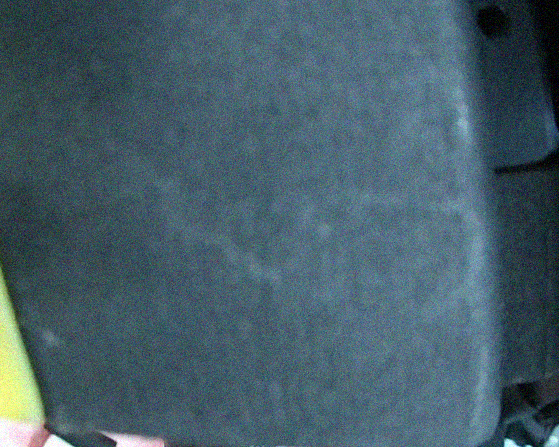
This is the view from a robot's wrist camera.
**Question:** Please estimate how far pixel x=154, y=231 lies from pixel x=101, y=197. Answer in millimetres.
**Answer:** It's about 4 millimeters.

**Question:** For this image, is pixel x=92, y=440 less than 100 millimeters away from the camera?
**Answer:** no

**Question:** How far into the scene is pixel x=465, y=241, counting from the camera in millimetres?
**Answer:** Its depth is about 33 millimeters.

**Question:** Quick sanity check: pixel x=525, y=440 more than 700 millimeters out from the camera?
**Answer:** no

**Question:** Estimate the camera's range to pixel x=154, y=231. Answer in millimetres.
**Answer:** Depth: 30 millimeters.

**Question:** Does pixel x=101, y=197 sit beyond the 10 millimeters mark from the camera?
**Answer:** yes

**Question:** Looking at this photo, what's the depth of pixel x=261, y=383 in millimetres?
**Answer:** 33 millimeters, roughly.

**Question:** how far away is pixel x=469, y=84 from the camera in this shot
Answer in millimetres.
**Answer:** Somewhere near 32 millimeters.

